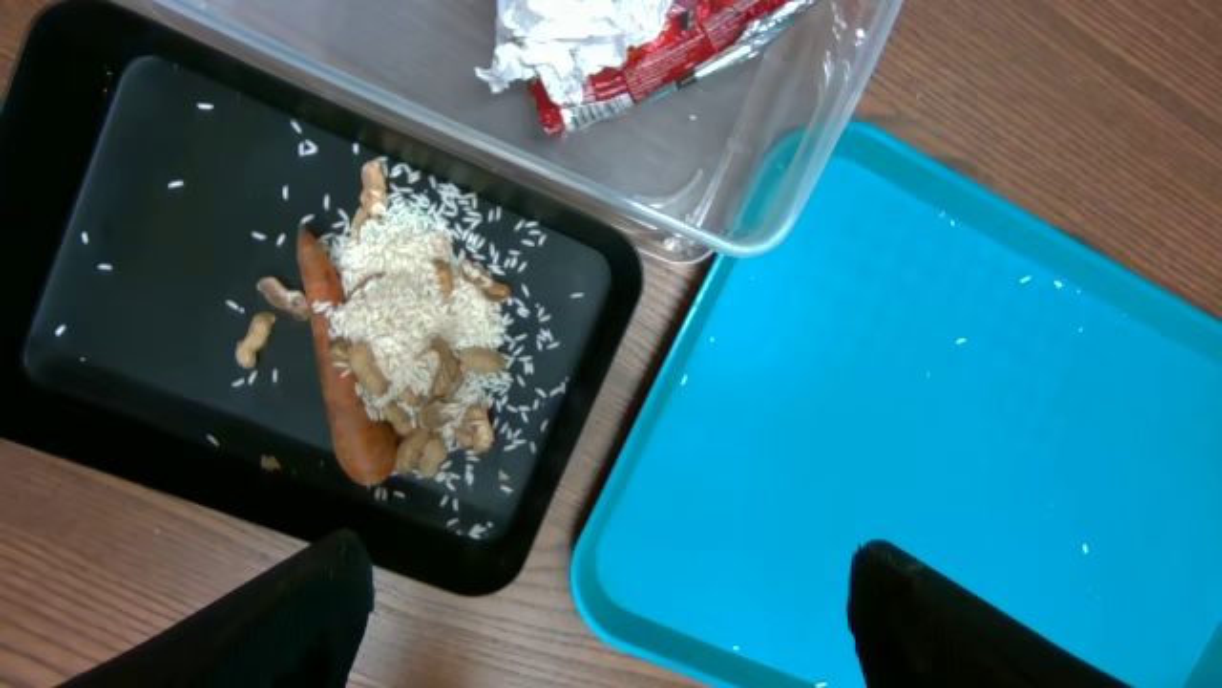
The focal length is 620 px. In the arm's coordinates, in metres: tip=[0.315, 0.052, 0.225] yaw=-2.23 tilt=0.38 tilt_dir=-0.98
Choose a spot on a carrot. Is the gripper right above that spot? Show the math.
Carrot: at (363, 438)
Spot straight below the gripper: (555, 367)
Offset right in the picture ≈ -0.092 m
Offset up in the picture ≈ -0.030 m
Picture right, in the arm's axes = (cos(yaw), sin(yaw)) = (cos(-2.23), sin(-2.23)) = (-0.612, -0.790)
Picture up, in the arm's axes = (-sin(yaw), cos(yaw)) = (0.790, -0.612)
Move = offset right * picture right + offset up * picture up = -0.092 * (-0.612, -0.790) + (-0.030) * (0.790, -0.612) = (0.033, 0.091) m
Goal = tip + move = (0.315, 0.052) + (0.033, 0.091) = (0.348, 0.143) m
Distance to move = sqrt(0.033^2 + 0.091^2) = 0.097 m
Lined up (within 0.02 m)? 0.097 >= 0.02, so no
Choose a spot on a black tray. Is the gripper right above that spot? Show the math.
Black tray: at (117, 411)
Spot straight below the gripper: (555, 367)
Offset right in the picture ≈ -0.215 m
Offset up in the picture ≈ -0.021 m
Picture right, in the arm's axes = (cos(yaw), sin(yaw)) = (cos(-2.23), sin(-2.23)) = (-0.612, -0.790)
Picture up, in the arm's axes = (-sin(yaw), cos(yaw)) = (0.790, -0.612)
Move = offset right * picture right + offset up * picture up = -0.215 * (-0.612, -0.790) + (-0.021) * (0.790, -0.612) = (0.115, 0.183) m
Goal = tip + move = (0.315, 0.052) + (0.115, 0.183) = (0.430, 0.235) m
Distance to move = sqrt(0.115^2 + 0.183^2) = 0.216 m
Lined up (within 0.02 m)? 0.216 >= 0.02, so no
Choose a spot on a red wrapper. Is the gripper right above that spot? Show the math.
Red wrapper: at (673, 48)
Spot straight below the gripper: (555, 367)
Offset right in the picture ≈ 0.052 m
Offset up in the picture ≈ 0.150 m
Picture right, in the arm's axes = (cos(yaw), sin(yaw)) = (cos(-2.23), sin(-2.23)) = (-0.612, -0.790)
Picture up, in the arm's axes = (-sin(yaw), cos(yaw)) = (0.790, -0.612)
Move = offset right * picture right + offset up * picture up = 0.052 * (-0.612, -0.790) + 0.150 * (0.790, -0.612) = (0.087, -0.133) m
Goal = tip + move = (0.315, 0.052) + (0.087, -0.133) = (0.402, -0.081) m
Distance to move = sqrt(0.087^2 + (-0.133)^2) = 0.159 m
Lined up (within 0.02 m)? 0.159 >= 0.02, so no
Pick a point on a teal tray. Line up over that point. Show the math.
Teal tray: at (940, 388)
Spot straight below the gripper: (555, 367)
Offset right in the picture ≈ 0.215 m
Offset up in the picture ≈ -0.014 m
Picture right, in the arm's axes = (cos(yaw), sin(yaw)) = (cos(-2.23), sin(-2.23)) = (-0.612, -0.790)
Picture up, in the arm's axes = (-sin(yaw), cos(yaw)) = (0.790, -0.612)
Move = offset right * picture right + offset up * picture up = 0.215 * (-0.612, -0.790) + (-0.014) * (0.790, -0.612) = (-0.143, -0.161) m
Goal = tip + move = (0.315, 0.052) + (-0.143, -0.161) = (0.172, -0.109) m
Distance to move = sqrt((-0.143)^2 + (-0.161)^2) = 0.215 m
Lined up before moving (within 0.02 m)? 0.215 >= 0.02, so no
